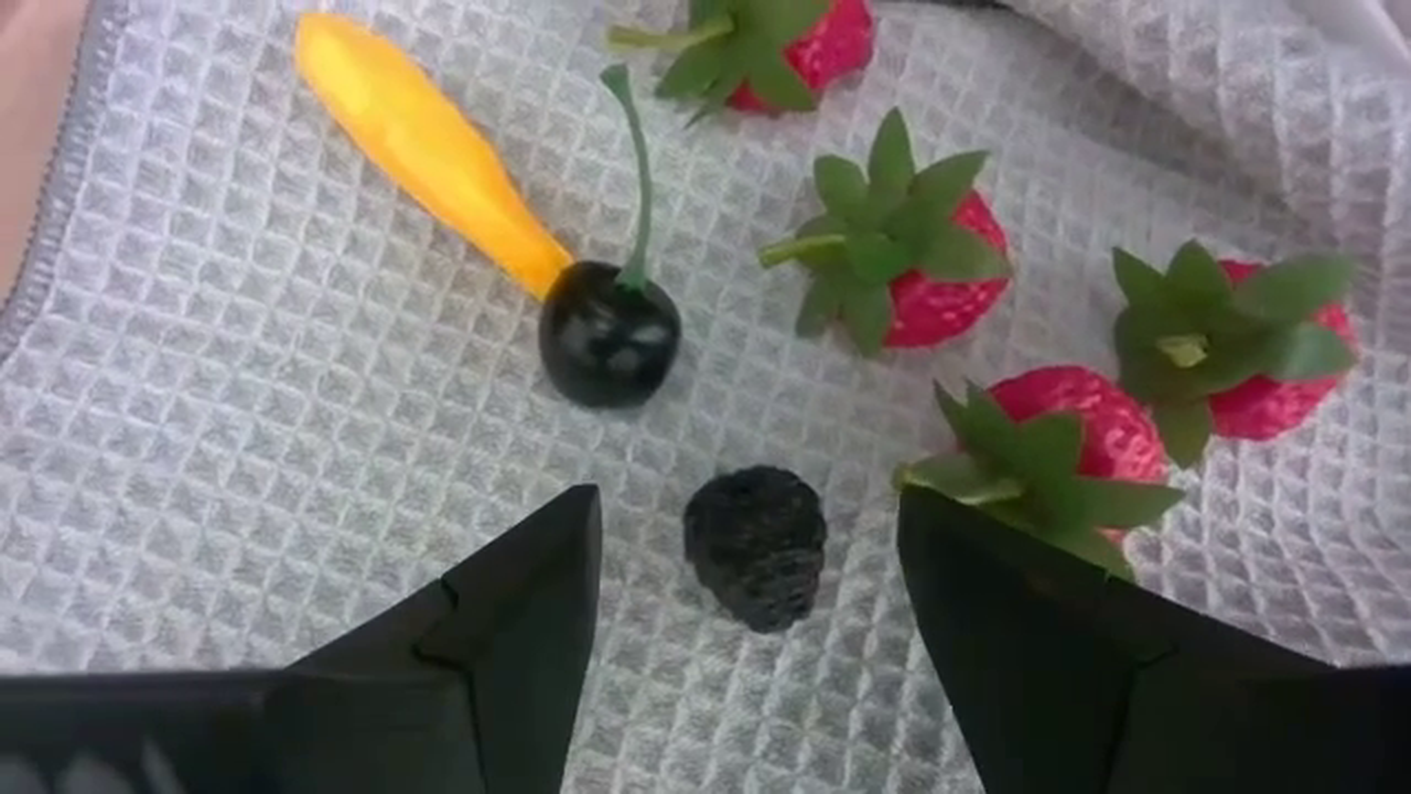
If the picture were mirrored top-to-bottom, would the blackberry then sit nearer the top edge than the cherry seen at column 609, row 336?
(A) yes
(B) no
A
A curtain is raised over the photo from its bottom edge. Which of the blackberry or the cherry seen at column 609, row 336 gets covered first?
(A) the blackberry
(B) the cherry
A
